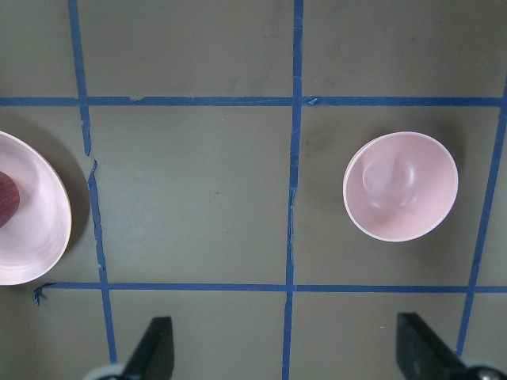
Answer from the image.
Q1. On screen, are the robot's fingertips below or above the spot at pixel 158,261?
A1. below

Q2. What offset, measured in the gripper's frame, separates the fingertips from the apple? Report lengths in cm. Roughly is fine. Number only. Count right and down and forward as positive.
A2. [-29, -3, 26]

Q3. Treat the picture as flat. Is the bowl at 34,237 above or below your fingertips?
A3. above

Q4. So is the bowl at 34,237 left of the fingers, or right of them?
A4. left

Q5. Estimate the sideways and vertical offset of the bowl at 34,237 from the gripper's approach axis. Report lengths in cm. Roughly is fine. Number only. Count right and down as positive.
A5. [-29, 3]

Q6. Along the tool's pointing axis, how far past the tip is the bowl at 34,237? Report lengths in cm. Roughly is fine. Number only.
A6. 29

